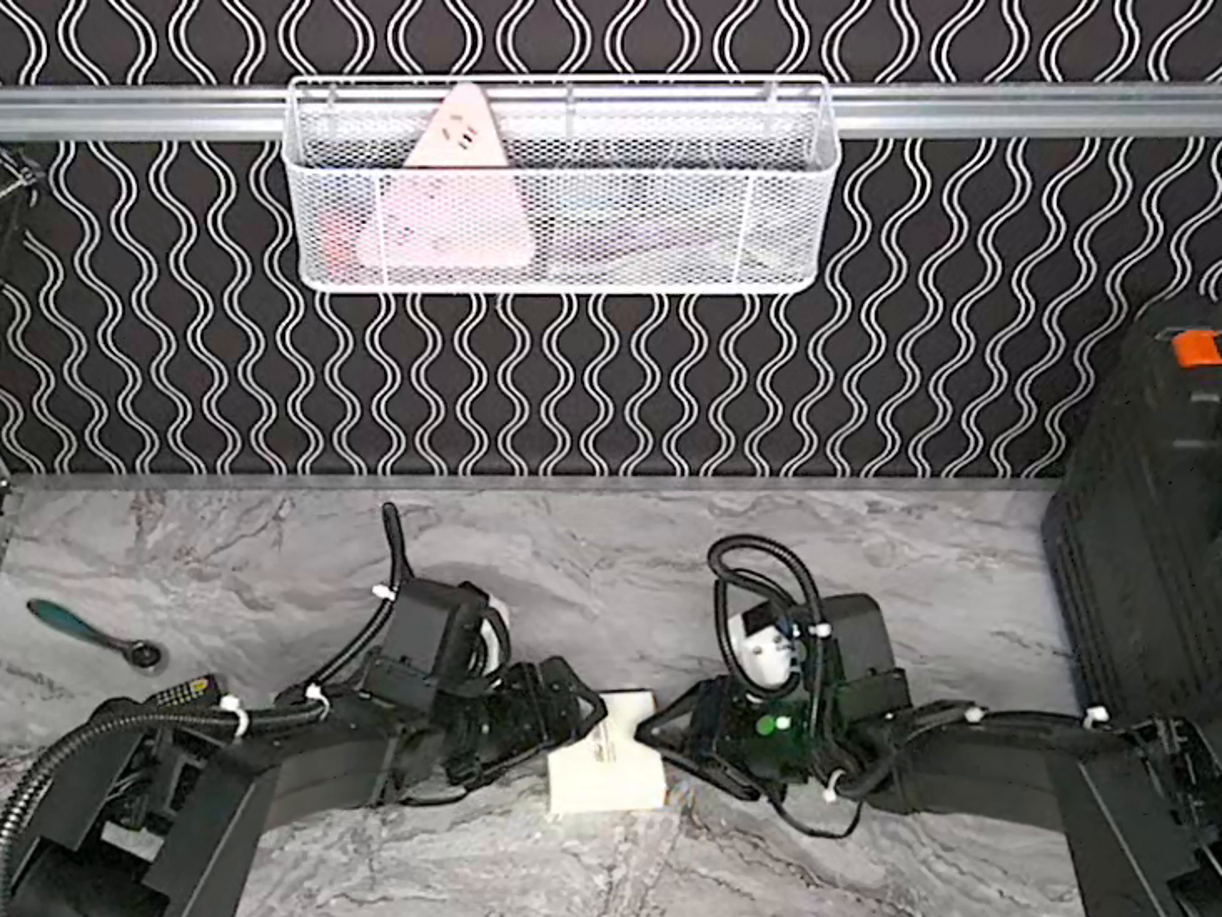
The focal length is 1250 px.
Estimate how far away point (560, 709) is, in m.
0.909
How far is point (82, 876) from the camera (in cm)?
55.0
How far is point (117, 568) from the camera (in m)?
1.164
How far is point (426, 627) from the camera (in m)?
0.813
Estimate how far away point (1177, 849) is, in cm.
55.3
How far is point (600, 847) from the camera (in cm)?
98.4
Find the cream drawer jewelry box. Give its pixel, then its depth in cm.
(613, 770), 99.4 cm
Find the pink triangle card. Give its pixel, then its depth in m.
(461, 206), 0.878 m
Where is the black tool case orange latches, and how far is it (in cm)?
(1211, 613), 83.9 cm
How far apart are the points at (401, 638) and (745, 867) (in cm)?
34.7
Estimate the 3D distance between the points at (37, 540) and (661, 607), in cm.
59.4
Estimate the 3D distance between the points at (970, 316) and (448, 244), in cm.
50.9
